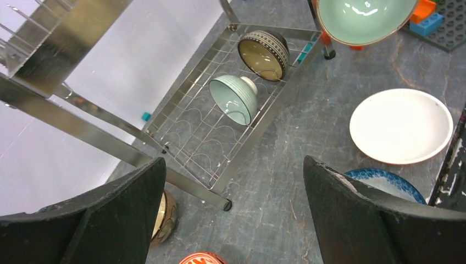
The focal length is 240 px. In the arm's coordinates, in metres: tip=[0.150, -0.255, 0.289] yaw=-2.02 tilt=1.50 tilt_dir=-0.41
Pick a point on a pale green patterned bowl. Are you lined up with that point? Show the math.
Pale green patterned bowl: pixel (233, 90)
Where the gripper would land if lowered vertically: (328, 238)
Error right in the picture: about -0.083 m
Error up in the picture: about 0.225 m
Picture right, in the arm's axes = (cos(yaw), sin(yaw)) = (cos(-2.02), sin(-2.02)) = (-0.434, -0.901)
Picture up, in the arm's axes = (-sin(yaw), cos(yaw)) = (0.901, -0.434)
Move = error right * picture right + error up * picture up = -0.083 * (-0.434, -0.901) + 0.225 * (0.901, -0.434) = (0.239, -0.023) m
Goal = tip + move = (0.150, -0.255) + (0.239, -0.023) = (0.389, -0.278) m
Length of the move = sqrt(0.239^2 + (-0.023)^2) = 0.240 m
Lined up (within 0.02 m)? 0.240 >= 0.02, so no
